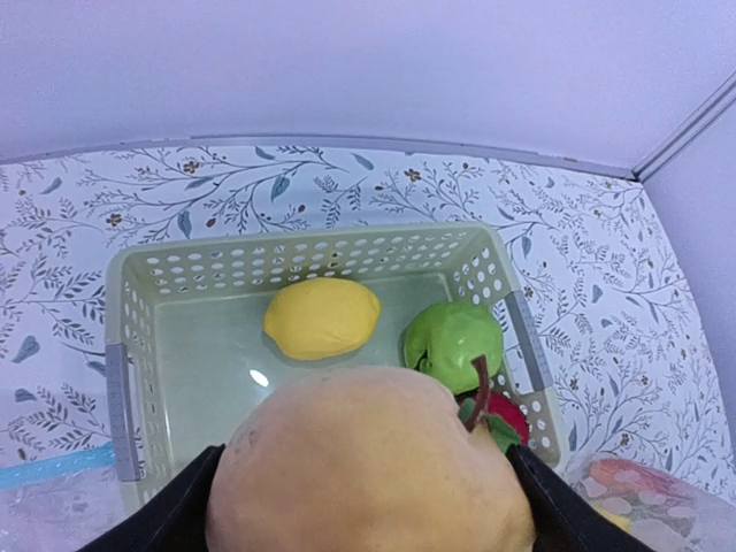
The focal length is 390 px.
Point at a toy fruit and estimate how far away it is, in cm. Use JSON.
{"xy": [317, 319], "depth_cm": 26.3}
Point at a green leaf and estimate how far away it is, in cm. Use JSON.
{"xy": [504, 434], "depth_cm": 8.9}
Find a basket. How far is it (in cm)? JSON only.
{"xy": [190, 351], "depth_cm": 28.2}
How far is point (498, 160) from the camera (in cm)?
48.4
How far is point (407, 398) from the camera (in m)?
0.07
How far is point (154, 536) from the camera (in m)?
0.05
